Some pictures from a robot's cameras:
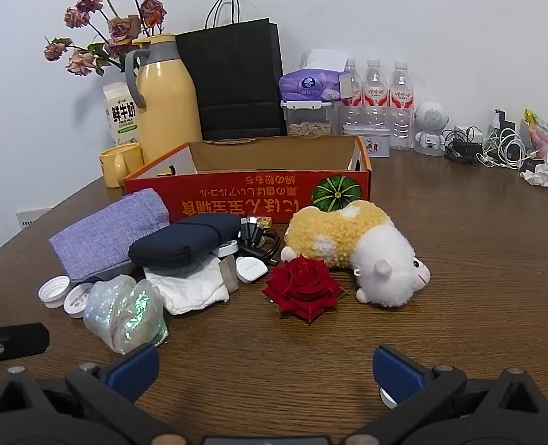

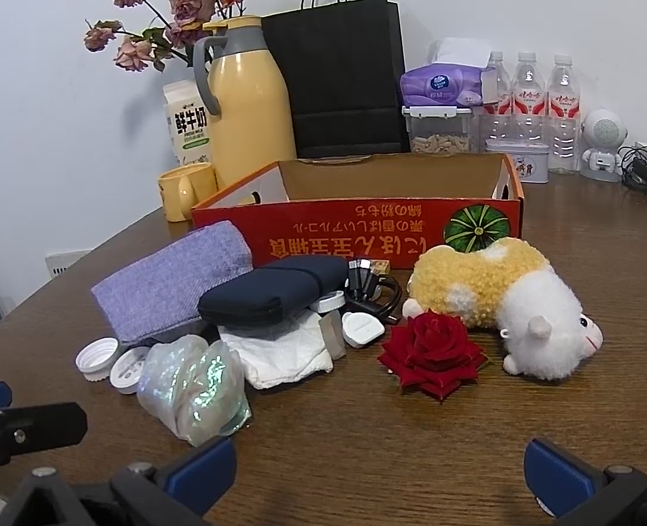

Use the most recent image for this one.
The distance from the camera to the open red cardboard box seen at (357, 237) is forty-one centimetres.
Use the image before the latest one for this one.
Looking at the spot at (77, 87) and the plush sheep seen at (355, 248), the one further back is the spot at (77, 87).
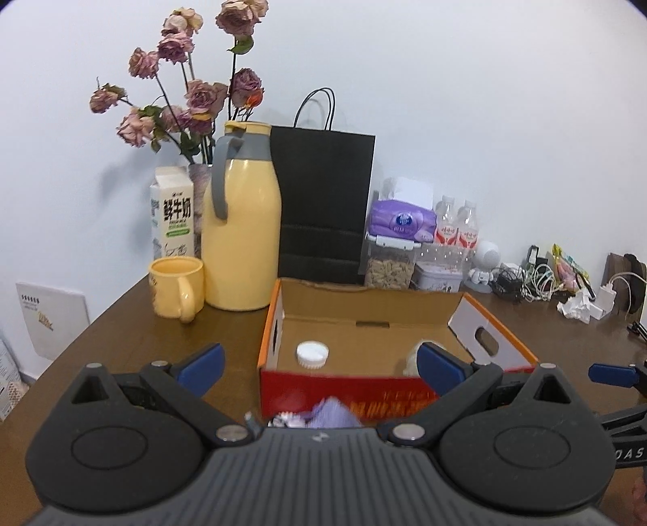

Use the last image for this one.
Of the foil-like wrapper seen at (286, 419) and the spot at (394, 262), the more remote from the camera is the spot at (394, 262).
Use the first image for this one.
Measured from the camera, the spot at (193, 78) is seventy-three centimetres away.
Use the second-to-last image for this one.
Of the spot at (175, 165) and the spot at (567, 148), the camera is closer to the spot at (567, 148).
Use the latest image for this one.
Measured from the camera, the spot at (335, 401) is twenty-three centimetres away.
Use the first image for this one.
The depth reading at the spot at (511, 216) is forty-one centimetres.
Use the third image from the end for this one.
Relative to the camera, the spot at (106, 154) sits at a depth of sixty-seven centimetres.
